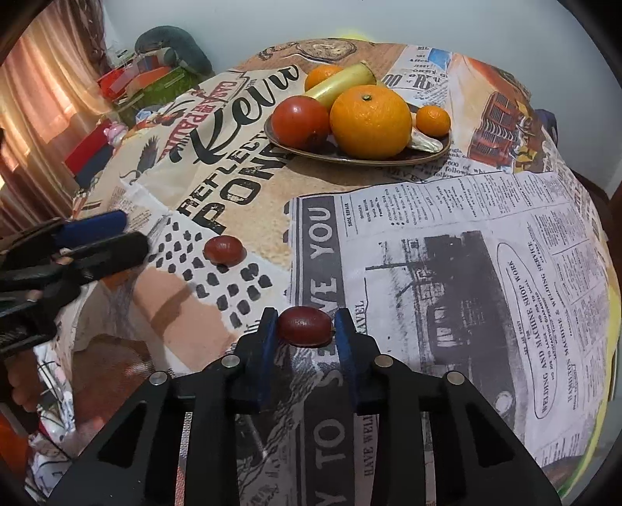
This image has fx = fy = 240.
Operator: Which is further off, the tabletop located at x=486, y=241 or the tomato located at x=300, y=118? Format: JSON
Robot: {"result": "tomato"}
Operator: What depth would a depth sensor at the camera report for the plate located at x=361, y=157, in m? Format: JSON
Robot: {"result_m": 0.171}
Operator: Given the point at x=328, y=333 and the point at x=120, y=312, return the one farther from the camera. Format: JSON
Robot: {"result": "point at x=120, y=312"}
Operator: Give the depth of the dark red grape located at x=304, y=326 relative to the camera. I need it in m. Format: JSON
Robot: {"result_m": 0.114}
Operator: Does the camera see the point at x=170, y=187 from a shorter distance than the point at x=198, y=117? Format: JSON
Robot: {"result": true}
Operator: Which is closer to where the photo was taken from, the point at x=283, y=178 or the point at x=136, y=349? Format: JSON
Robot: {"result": "point at x=136, y=349"}
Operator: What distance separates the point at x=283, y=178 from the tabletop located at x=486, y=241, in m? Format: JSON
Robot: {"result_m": 0.172}
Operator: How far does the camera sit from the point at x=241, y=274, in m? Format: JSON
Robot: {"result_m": 0.153}
